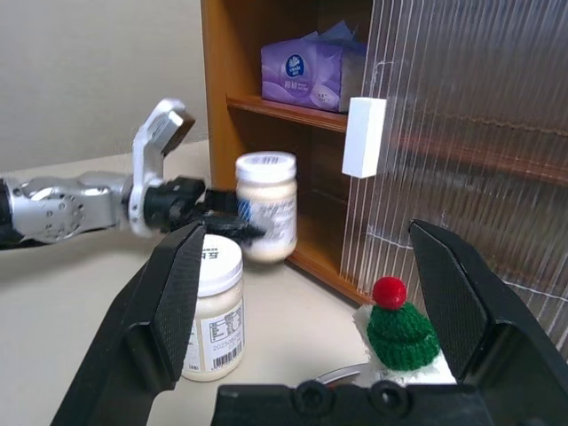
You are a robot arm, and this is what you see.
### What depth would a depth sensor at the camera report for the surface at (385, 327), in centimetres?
14 centimeters

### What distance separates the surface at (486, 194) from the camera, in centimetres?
22 centimeters

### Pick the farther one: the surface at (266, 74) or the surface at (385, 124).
the surface at (266, 74)

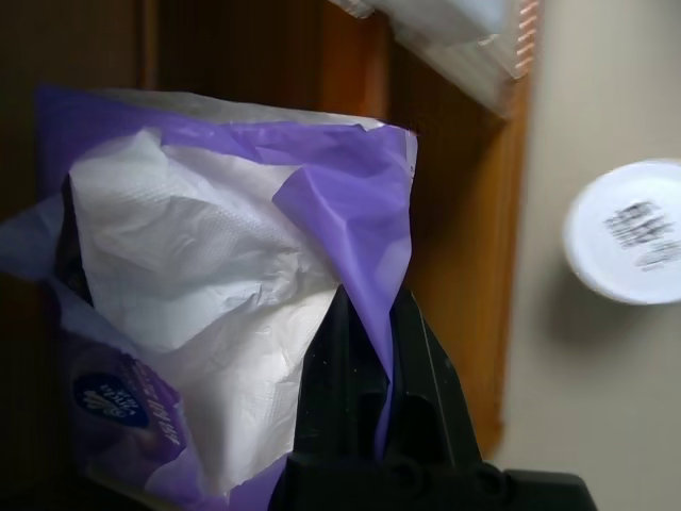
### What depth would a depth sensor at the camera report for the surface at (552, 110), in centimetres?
22 centimeters

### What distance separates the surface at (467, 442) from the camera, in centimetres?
6 centimeters

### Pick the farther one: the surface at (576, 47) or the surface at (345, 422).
the surface at (576, 47)

